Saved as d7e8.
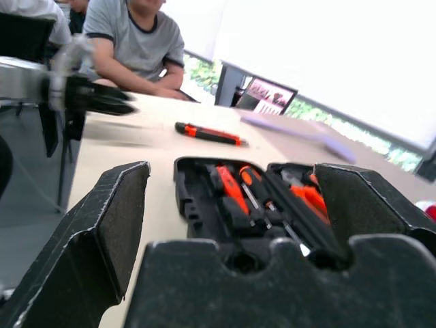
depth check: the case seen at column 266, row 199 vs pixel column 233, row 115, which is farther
Ranking the case seen at column 266, row 199 and pixel column 233, row 115 by depth, the farther comes out as pixel column 233, row 115.
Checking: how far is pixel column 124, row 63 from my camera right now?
Pixel column 124, row 63 appears at a camera distance of 1059 mm.
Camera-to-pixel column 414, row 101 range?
Relative to the camera, pixel column 414, row 101 sits at a depth of 785 mm.
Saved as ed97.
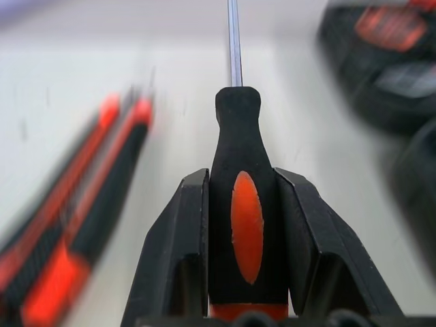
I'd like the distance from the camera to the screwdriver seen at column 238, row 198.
In camera coordinates, the screwdriver seen at column 238, row 198 has a depth of 78 mm.
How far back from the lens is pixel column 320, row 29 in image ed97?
The image puts pixel column 320, row 29 in image ed97 at a depth of 234 mm.
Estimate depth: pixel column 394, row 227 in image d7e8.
As far as I can tell, pixel column 394, row 227 in image d7e8 is 62 mm from the camera.
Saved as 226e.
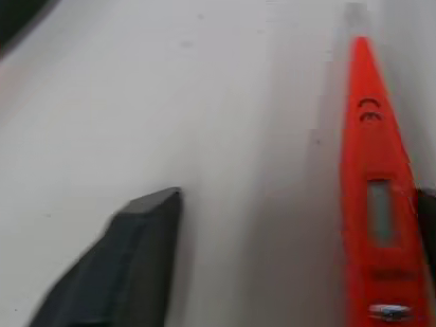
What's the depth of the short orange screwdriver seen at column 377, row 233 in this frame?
The camera sees the short orange screwdriver seen at column 377, row 233 at a depth of 90 mm.
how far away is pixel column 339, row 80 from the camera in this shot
Relative to the camera, pixel column 339, row 80 sits at a depth of 120 mm.
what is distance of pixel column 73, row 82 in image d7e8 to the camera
Along the camera's viewing axis, pixel column 73, row 82 in image d7e8 is 397 mm out.
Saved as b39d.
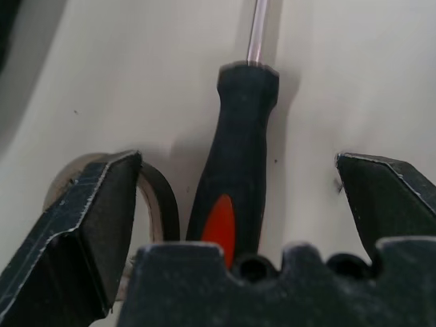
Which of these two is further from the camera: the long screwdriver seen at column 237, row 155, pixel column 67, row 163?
From the camera's viewpoint, the farther of the long screwdriver seen at column 237, row 155 and pixel column 67, row 163 is pixel column 67, row 163.
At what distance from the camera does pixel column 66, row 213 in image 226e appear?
Pixel column 66, row 213 in image 226e appears at a camera distance of 106 mm.
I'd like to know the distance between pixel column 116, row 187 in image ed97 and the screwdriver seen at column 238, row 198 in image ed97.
The distance of pixel column 116, row 187 in image ed97 from the screwdriver seen at column 238, row 198 in image ed97 is about 83 mm.
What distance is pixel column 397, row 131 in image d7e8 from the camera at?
The camera's distance to pixel column 397, row 131 in image d7e8 comes out to 820 mm.
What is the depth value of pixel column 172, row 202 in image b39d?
Along the camera's viewing axis, pixel column 172, row 202 in image b39d is 118 mm out.
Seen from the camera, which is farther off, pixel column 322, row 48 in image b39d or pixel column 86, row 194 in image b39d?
Between pixel column 86, row 194 in image b39d and pixel column 322, row 48 in image b39d, the one that lies farther from the camera is pixel column 322, row 48 in image b39d.
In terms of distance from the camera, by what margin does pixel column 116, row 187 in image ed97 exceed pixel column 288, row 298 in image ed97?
Along the depth axis, pixel column 116, row 187 in image ed97 lies beyond pixel column 288, row 298 in image ed97 by 63 mm.
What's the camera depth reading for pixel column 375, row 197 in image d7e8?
Seen from the camera, pixel column 375, row 197 in image d7e8 lies at a depth of 67 mm.
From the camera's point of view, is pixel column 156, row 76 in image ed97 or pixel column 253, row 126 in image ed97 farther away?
Of pixel column 253, row 126 in image ed97 and pixel column 156, row 76 in image ed97, the more remote from the camera is pixel column 156, row 76 in image ed97.
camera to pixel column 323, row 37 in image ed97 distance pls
Measured from the camera, pixel column 323, row 37 in image ed97 is 226 mm away.
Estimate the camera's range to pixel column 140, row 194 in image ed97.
In camera coordinates, pixel column 140, row 194 in image ed97 has a depth of 143 mm.
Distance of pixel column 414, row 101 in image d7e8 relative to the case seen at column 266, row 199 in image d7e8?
The vector from the case seen at column 266, row 199 in image d7e8 to pixel column 414, row 101 in image d7e8 has a length of 721 mm.
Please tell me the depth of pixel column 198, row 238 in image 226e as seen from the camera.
The image puts pixel column 198, row 238 in image 226e at a depth of 103 mm.
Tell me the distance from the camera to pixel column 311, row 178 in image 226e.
From the lens, pixel column 311, row 178 in image 226e is about 107 mm away.
